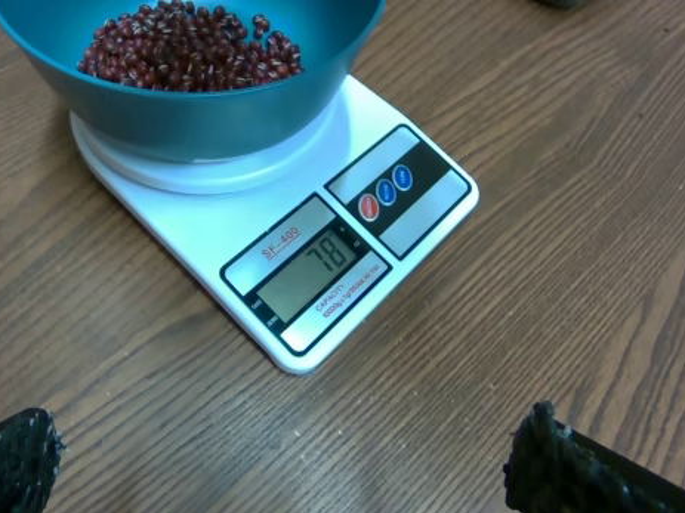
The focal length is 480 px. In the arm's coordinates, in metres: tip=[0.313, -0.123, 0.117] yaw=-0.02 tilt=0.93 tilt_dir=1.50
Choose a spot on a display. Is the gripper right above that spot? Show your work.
Display: pixel (326, 257)
Going straight down, the gripper lands at: (270, 478)
Error right in the image ≈ 0.023 m
Error up in the image ≈ 0.098 m
Image right, in the arm's axes = (cos(yaw), sin(yaw)) = (cos(-0.02), sin(-0.02)) = (1.000, -0.020)
Image up, in the arm's axes = (-sin(yaw), cos(yaw)) = (0.020, 1.000)
Move = error right · image right + error up · image up = 0.023 · (1.000, -0.020) + 0.098 · (0.020, 1.000) = (0.025, 0.098) m
Target = tip + move = (0.313, -0.123) + (0.025, 0.098) = (0.338, -0.025) m
Length of the move = √(0.025² + 0.098²) = 0.101 m
Lined up (within 0.02 m)? 0.101 ≥ 0.02, so no
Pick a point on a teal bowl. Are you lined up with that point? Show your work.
Teal bowl: pixel (178, 126)
Going straight down, the gripper lands at: (270, 478)
Error right in the image ≈ -0.041 m
Error up in the image ≈ 0.117 m
Image right, in the arm's axes = (cos(yaw), sin(yaw)) = (cos(-0.02), sin(-0.02)) = (1.000, -0.020)
Image up, in the arm's axes = (-sin(yaw), cos(yaw)) = (0.020, 1.000)
Move = error right · image right + error up · image up = -0.041 · (1.000, -0.020) + 0.117 · (0.020, 1.000) = (-0.039, 0.118) m
Target = tip + move = (0.313, -0.123) + (-0.039, 0.118) = (0.274, -0.005) m
Length of the move = √((-0.039)² + 0.118²) = 0.124 m
Lined up (within 0.02 m)? 0.124 ≥ 0.02, so no
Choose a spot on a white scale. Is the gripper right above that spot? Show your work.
White scale: pixel (299, 223)
Going straight down, the gripper lands at: (270, 478)
Error right in the image ≈ 0.010 m
Error up in the image ≈ 0.115 m
Image right, in the arm's axes = (cos(yaw), sin(yaw)) = (cos(-0.02), sin(-0.02)) = (1.000, -0.020)
Image up, in the arm's axes = (-sin(yaw), cos(yaw)) = (0.020, 1.000)
Move = error right · image right + error up · image up = 0.010 · (1.000, -0.020) + 0.115 · (0.020, 1.000) = (0.012, 0.115) m
Target = tip + move = (0.313, -0.123) + (0.012, 0.115) = (0.325, -0.008) m
Length of the move = √(0.012² + 0.115²) = 0.116 m
Lined up (within 0.02 m)? 0.116 ≥ 0.02, so no
